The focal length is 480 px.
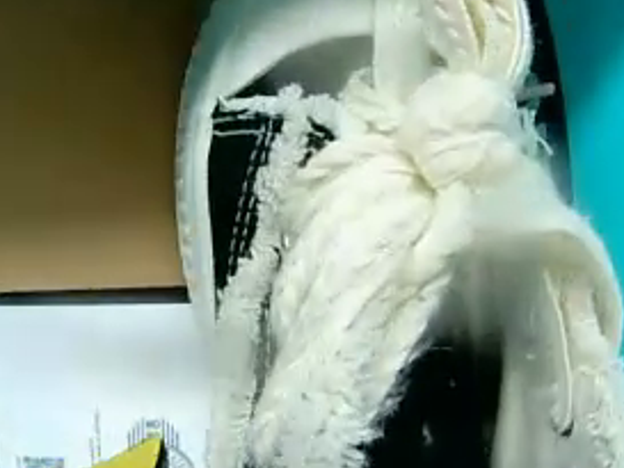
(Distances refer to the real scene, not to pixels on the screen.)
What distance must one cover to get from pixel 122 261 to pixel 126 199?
0.060 feet

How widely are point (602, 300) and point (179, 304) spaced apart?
0.111m

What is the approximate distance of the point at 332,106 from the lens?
0.284 feet

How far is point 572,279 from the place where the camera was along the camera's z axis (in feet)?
0.241

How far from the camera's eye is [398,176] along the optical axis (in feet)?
0.245

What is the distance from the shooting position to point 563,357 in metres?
0.076

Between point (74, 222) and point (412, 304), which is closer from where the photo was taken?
point (412, 304)

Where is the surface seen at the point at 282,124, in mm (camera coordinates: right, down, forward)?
(-5, -20, 88)

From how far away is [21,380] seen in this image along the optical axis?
12.2 cm

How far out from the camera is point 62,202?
0.417ft

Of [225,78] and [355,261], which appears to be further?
[225,78]

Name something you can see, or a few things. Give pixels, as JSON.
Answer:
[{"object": "shoe", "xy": [483, 300]}]

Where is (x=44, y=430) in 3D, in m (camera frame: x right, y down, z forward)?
(-0.080, 0.061, 0.123)

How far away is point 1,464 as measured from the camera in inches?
4.64

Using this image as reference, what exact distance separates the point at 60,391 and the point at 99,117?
0.084 metres

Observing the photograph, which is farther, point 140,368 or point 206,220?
point 140,368

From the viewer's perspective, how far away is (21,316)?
0.123 meters
